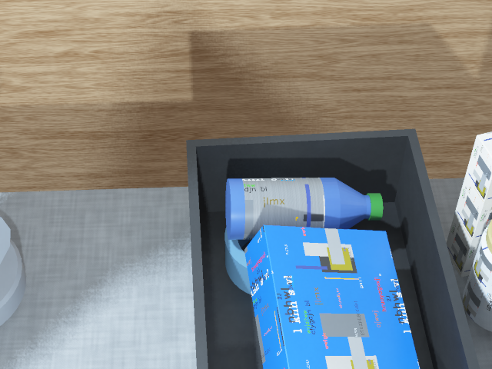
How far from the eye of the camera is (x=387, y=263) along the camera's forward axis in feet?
3.185

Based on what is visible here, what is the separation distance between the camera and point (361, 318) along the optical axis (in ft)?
3.028

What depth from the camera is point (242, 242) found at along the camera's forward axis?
108.5 cm

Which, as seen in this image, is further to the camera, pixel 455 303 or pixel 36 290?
pixel 36 290

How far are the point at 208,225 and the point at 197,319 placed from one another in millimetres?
237

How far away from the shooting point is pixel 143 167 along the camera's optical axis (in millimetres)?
1608

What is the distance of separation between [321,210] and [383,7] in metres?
0.488

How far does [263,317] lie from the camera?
3.039ft

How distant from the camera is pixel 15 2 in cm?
132.9

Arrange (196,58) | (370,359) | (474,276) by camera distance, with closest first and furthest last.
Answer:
(370,359) → (474,276) → (196,58)

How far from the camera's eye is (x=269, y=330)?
2.987 ft

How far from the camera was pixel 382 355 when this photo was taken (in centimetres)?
90.9

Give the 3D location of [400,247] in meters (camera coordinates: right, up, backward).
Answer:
(0.181, -0.074, -1.091)

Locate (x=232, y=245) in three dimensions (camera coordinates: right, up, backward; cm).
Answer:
(-1.5, -6.8, -103.2)

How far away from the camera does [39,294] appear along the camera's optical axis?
1.048 meters

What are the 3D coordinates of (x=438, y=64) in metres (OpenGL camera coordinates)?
(0.302, 0.188, -1.459)

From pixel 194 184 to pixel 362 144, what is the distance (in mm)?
200

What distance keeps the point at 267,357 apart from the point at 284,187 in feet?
0.619

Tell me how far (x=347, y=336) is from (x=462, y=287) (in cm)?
21.5

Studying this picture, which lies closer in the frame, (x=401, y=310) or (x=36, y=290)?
(x=401, y=310)

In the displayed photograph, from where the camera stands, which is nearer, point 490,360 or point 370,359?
point 370,359

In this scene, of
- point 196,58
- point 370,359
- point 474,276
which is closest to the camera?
point 370,359

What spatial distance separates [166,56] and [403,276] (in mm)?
554
